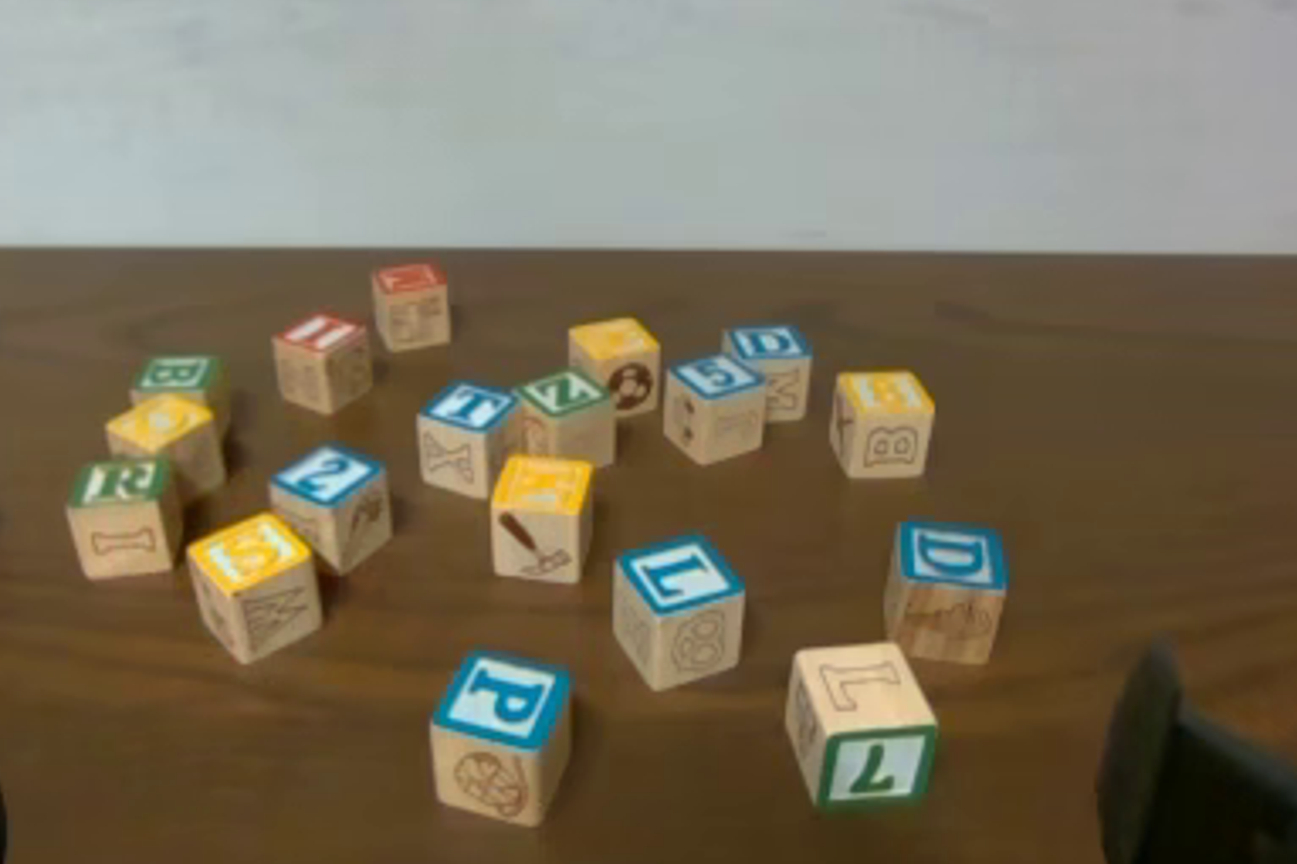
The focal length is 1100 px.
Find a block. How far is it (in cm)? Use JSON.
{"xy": [499, 733], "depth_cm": 28.0}
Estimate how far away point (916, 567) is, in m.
0.333
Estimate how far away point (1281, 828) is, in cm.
7.5
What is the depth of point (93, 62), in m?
0.585
